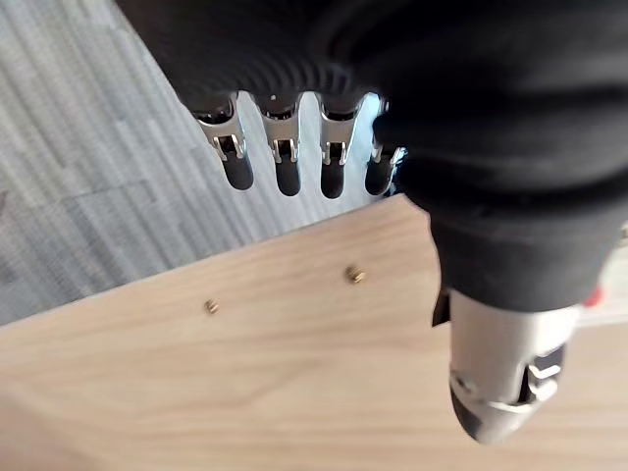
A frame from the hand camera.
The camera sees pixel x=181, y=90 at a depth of 0.091 meters.
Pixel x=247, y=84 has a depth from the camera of 0.082 meters.
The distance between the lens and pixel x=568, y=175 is 0.041 meters.
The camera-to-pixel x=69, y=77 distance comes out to 0.782 meters.
